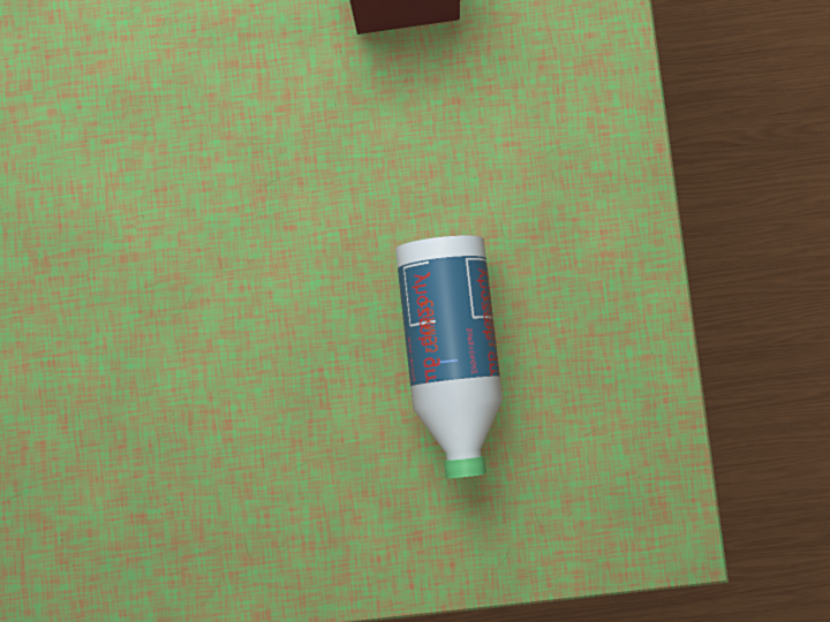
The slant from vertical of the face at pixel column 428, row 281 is 69°.
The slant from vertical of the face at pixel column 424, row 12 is 0°.
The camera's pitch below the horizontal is 84°.
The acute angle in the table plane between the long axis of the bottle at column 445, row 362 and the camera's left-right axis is 84°.
